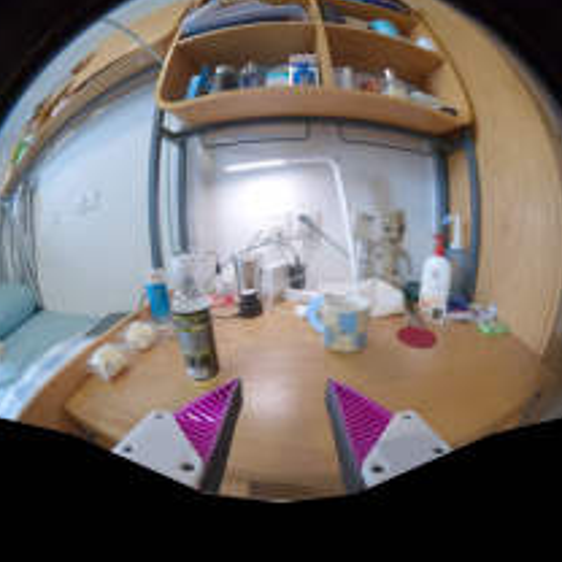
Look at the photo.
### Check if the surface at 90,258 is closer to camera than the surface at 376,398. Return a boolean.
False

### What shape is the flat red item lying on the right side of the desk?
The flat red item is round, like a disc.

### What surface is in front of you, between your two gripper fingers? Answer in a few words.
A wooden desk top

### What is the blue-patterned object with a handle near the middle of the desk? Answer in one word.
Mug

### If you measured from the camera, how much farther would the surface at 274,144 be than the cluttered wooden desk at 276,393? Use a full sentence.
The camera's distance to the surface at 274,144 is greater than its distance to the cluttered wooden desk at 276,393 by 0.356 metres.

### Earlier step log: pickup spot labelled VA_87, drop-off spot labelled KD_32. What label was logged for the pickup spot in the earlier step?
It was VA_87

